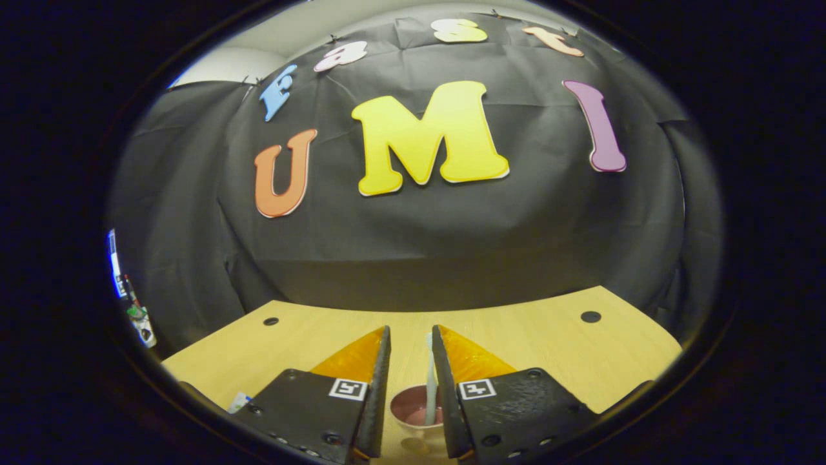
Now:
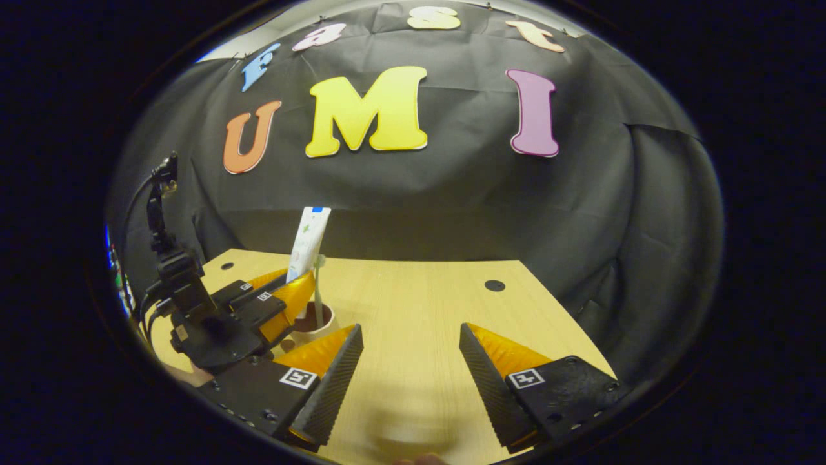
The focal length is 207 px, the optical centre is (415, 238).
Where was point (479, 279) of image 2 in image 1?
[574, 313]
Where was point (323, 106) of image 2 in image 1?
[373, 132]
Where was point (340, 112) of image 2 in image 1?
[396, 137]
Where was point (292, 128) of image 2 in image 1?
[335, 160]
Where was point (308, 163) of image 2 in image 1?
[363, 203]
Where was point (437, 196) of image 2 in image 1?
[528, 230]
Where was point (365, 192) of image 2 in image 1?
[444, 234]
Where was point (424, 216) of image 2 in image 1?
[514, 255]
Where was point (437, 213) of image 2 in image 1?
[529, 250]
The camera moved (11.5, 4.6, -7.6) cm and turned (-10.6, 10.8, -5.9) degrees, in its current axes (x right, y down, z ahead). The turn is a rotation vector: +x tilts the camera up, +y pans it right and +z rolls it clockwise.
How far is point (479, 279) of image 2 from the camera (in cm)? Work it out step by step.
Same point in image 1: (574, 313)
Lens distortion: too large to triangulate
Estimated depth ≈ 50.8 cm
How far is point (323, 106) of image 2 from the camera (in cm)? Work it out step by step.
Same point in image 1: (373, 132)
Lens distortion: too large to triangulate
Estimated depth ≈ 42.8 cm
